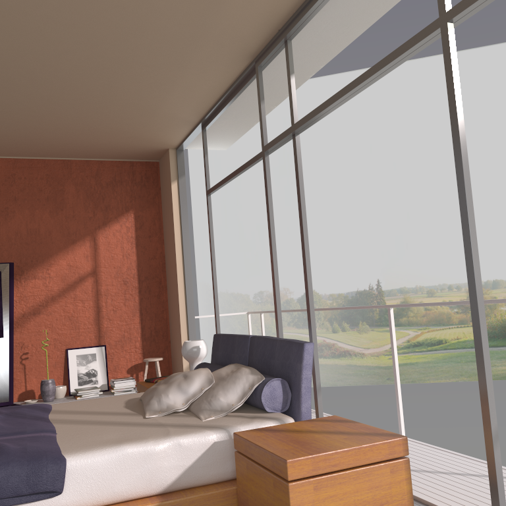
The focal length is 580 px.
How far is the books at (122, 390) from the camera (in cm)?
683.3
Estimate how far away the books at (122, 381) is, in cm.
686.5
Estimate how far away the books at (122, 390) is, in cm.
685.5
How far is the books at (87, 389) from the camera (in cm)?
672.0
